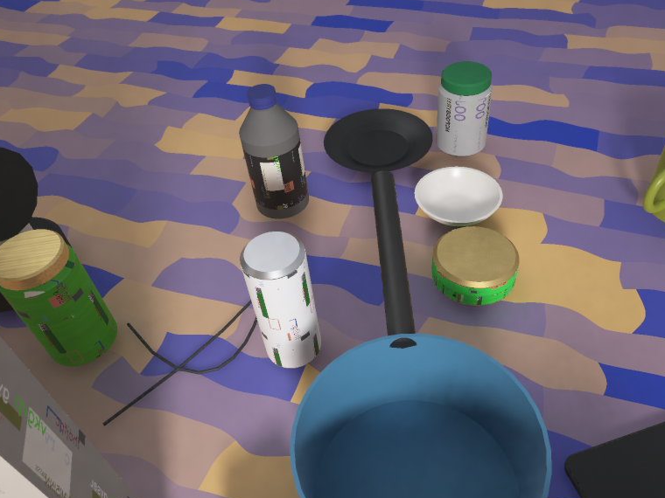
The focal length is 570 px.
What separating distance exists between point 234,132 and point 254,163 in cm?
21.0

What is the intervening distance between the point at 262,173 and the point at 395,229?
0.21 metres

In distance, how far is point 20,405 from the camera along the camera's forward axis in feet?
0.86

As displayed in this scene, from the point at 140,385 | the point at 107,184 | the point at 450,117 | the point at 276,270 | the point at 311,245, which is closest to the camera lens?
the point at 276,270

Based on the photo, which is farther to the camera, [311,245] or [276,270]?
[311,245]

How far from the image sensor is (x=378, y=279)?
0.60 m

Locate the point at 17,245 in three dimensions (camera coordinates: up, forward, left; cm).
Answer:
(0.3, 49.7, 27.1)

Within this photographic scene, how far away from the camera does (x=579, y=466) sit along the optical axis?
44.2 centimetres

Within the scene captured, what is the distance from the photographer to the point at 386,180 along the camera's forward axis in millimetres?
525

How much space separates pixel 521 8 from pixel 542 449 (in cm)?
88.1

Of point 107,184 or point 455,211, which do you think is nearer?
point 455,211

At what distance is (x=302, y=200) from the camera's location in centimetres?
68.3

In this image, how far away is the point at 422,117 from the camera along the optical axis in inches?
31.83

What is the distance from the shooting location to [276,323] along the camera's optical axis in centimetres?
48.4

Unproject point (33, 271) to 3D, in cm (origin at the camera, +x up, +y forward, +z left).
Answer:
(-1.8, 47.4, 24.5)

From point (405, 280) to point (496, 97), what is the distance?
18.51 inches

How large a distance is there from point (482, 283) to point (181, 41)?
77.1 centimetres

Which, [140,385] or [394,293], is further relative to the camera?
[140,385]

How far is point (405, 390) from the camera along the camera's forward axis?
19.22 inches

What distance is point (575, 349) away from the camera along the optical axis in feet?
1.72

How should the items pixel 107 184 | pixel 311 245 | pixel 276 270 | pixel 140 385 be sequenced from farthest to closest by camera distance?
pixel 107 184 > pixel 311 245 > pixel 140 385 > pixel 276 270

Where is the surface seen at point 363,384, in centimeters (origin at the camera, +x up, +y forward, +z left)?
(-11.1, 46.8, -2.5)

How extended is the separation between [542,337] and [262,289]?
27.0 centimetres
